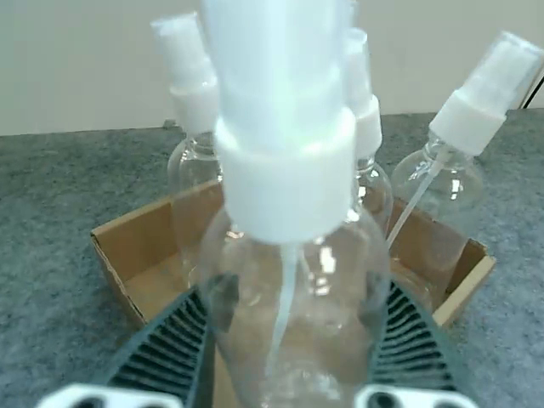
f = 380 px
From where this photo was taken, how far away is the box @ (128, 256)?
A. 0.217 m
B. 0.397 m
A
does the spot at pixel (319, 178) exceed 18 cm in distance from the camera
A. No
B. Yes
A
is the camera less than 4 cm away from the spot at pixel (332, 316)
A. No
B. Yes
A
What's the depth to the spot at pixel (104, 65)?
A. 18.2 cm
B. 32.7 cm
B
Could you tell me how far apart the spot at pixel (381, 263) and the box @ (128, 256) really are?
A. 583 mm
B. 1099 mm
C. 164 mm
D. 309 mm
C
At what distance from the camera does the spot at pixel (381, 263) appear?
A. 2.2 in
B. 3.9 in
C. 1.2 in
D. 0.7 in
B
